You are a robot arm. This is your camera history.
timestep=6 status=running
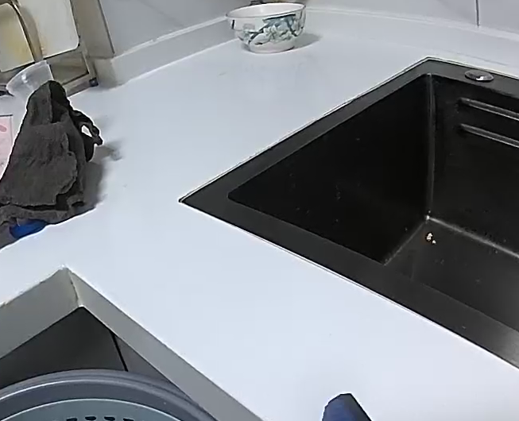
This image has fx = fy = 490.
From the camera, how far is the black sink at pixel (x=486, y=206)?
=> 22.7 in
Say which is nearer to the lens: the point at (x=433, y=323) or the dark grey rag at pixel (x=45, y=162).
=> The point at (x=433, y=323)
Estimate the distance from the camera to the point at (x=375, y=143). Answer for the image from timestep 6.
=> 19.7 in
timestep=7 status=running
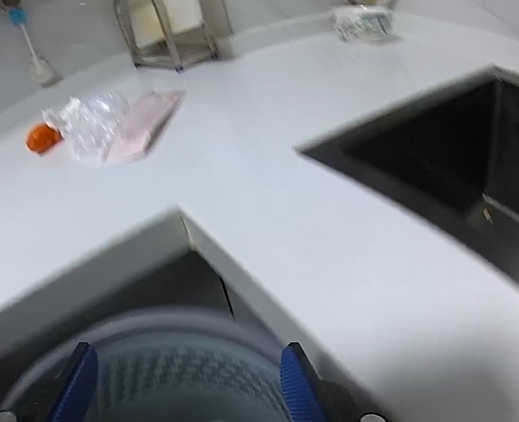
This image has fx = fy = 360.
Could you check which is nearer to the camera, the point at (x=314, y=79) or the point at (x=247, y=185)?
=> The point at (x=247, y=185)
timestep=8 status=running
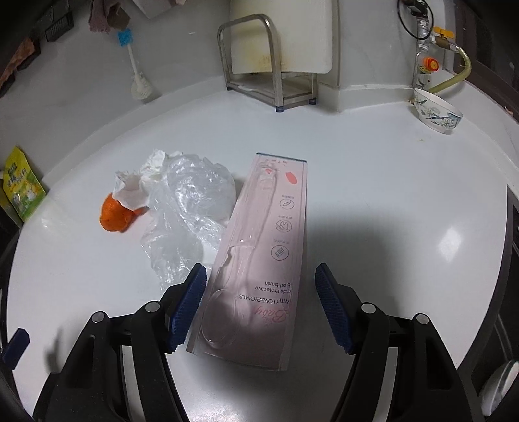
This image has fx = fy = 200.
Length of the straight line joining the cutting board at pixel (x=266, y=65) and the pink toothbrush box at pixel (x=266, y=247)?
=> 11.2 in
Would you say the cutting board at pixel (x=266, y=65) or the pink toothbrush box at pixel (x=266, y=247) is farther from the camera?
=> The cutting board
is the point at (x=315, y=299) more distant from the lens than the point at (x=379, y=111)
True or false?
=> False
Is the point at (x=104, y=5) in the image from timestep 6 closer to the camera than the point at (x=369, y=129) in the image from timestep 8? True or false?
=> False
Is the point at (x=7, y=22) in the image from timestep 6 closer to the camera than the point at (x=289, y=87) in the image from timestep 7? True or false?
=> False
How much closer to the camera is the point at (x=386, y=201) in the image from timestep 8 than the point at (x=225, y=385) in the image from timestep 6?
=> 2.1 in
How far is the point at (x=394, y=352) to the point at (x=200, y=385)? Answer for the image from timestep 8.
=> 4.9 in
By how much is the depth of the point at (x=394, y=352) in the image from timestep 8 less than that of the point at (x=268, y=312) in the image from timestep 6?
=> 6.5 in
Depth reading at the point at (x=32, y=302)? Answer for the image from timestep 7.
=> 7.5 in
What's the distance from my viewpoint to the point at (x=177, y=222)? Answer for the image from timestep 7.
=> 9.4 in
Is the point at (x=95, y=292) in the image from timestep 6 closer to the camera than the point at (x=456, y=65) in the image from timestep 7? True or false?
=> True
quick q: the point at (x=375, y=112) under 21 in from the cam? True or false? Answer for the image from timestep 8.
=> True
